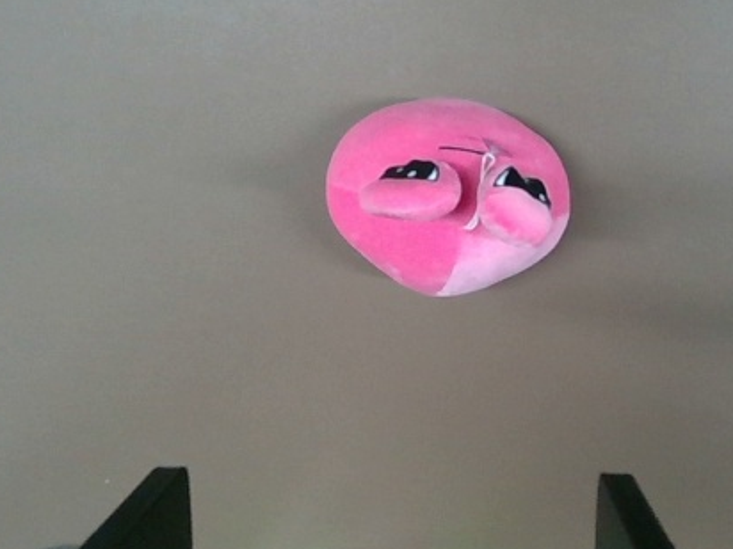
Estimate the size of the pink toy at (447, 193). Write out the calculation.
Physical span ≈ 17.3 cm
Edges: (355, 124), (537, 260)
Apparent span = sqrt((537 - 355)^2 + (260 - 124)^2) = 227 px
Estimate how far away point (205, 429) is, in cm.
67.3
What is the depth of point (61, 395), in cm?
67.2
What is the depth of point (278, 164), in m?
0.598
